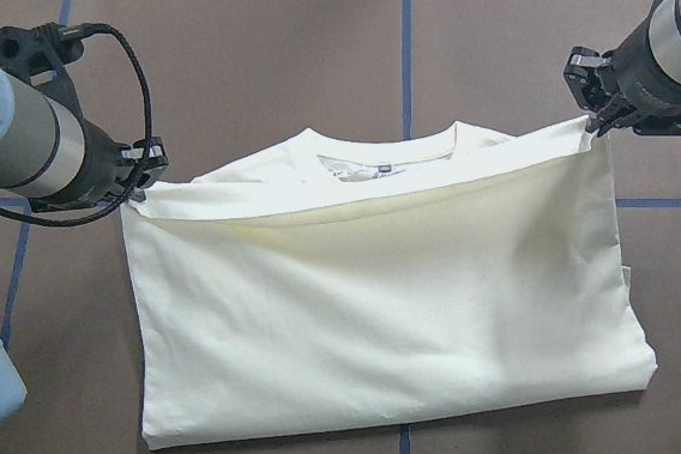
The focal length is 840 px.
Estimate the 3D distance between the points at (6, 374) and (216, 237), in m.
0.30
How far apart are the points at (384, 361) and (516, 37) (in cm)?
42.6
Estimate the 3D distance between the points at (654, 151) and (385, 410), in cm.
41.8
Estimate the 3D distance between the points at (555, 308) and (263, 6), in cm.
50.2
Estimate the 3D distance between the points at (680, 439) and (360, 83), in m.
0.52
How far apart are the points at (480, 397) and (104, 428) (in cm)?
36.3
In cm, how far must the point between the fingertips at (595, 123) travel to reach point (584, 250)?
13.0
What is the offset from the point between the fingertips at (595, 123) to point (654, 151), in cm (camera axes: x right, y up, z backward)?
9.2, -0.2, -13.4
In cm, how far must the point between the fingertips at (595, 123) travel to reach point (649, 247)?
16.3
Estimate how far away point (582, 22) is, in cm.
98.3
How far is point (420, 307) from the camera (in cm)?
84.6
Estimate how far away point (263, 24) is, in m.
0.98
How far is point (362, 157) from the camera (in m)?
0.91
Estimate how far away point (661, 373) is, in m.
0.83
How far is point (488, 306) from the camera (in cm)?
84.6
